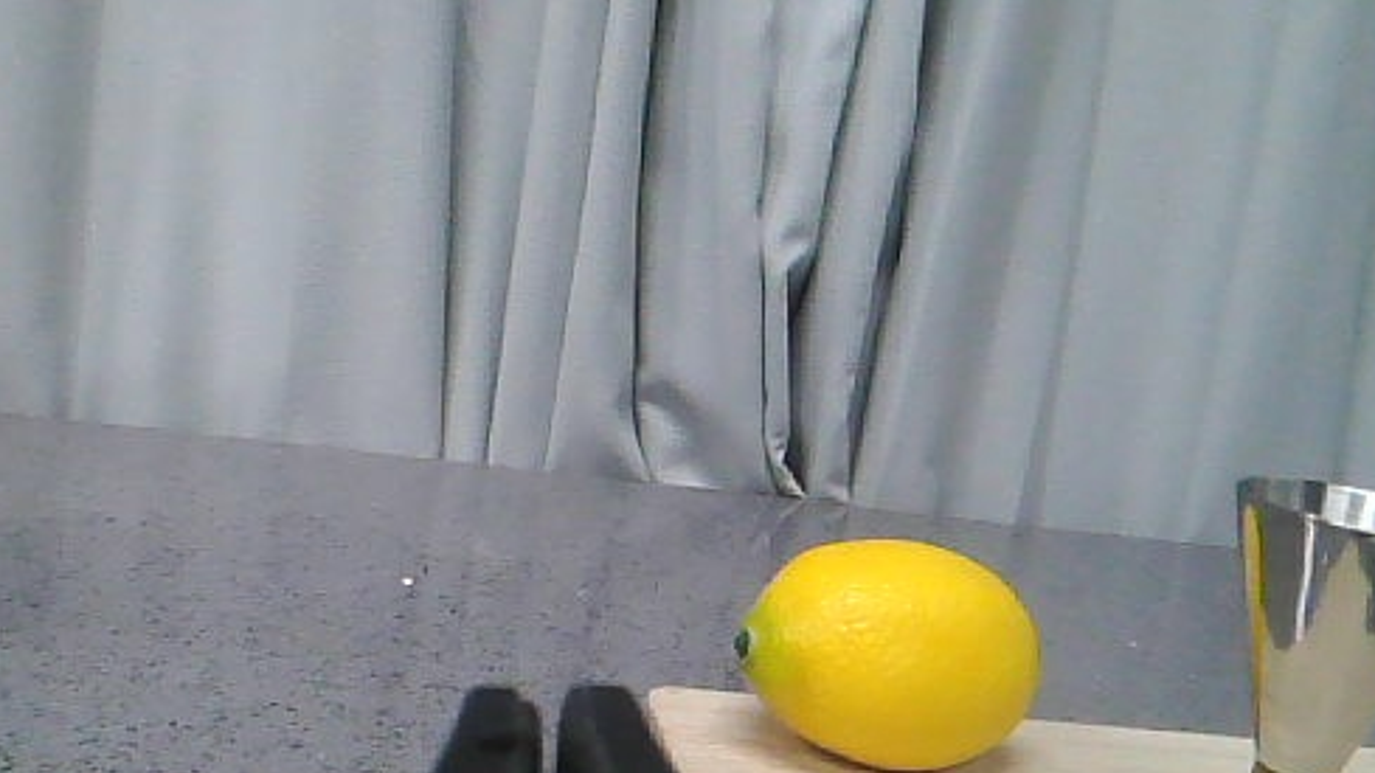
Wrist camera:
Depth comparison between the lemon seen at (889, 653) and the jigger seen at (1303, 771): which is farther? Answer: lemon
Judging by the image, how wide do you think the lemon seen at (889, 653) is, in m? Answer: 0.086
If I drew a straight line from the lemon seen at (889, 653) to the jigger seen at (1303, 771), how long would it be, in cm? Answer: 10.5
